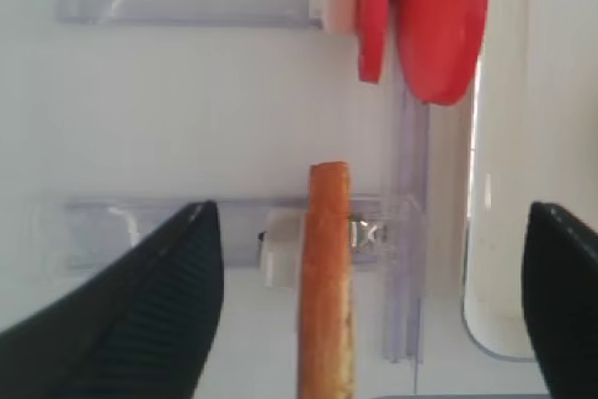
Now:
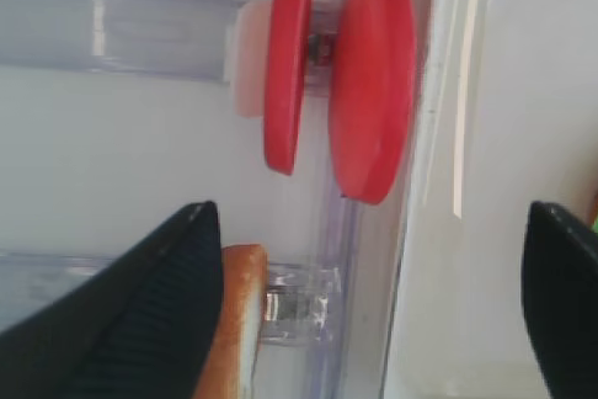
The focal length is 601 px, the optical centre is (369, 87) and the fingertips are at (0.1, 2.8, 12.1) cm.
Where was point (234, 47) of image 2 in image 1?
out of view
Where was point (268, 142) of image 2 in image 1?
[361, 56]
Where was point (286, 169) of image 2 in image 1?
[375, 78]
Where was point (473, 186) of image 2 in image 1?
[531, 104]
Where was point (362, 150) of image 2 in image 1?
[442, 55]
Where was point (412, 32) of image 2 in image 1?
out of view
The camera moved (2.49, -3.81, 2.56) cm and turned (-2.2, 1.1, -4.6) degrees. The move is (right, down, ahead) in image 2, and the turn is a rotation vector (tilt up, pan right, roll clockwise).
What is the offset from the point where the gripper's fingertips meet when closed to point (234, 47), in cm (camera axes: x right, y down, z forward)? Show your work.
Match in image 1: out of view, so can't triangulate
Estimated depth: about 20.3 cm
Right of the camera = (x - centre x) * depth / focal length = (234 - 369) * 20.3 / 601 = -4.6 cm
Down from the camera = (y - centre y) * depth / focal length = (47 - 87) * 20.3 / 601 = -1.4 cm
From the fingertips = (right, down, depth) - fingertips = (-4.6, -1.4, 20.3) - (0.1, 2.8, 12.1) = (-4.7, -4.2, 8.2) cm
Between the fingers? no
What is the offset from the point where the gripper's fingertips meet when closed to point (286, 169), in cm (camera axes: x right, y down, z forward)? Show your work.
Match in image 1: (375, 78)
Lens distortion: small
Corrected for the turn = (375, 78) rotated by (2.2, -1.1, 4.6) degrees = (365, 55)
Disparity in y = 55 - 169 = -114 px
Pixels from centre = 55 - 87 = -32 px
Depth = (focal length * move down - pixels from centre * move ahead) / disparity = (601 * (-3.81) - (-32) * 2.56) / (-114) = (-2289.81 - (-81.92)) / (-114) = -2207.89 / (-114) = 19.4 cm
Right of the camera = (x - centre x) * depth / focal length = (286 - 369) * 19.4 / 601 = -2.7 cm
Down from the camera = (y - centre y) * depth / focal length = (169 - 87) * 19.4 / 601 = 2.6 cm
From the fingertips = (right, down, depth) - fingertips = (-2.7, 2.6, 19.4) - (0.1, 2.8, 12.1) = (-2.8, -0.2, 7.3) cm
Between the fingers? no
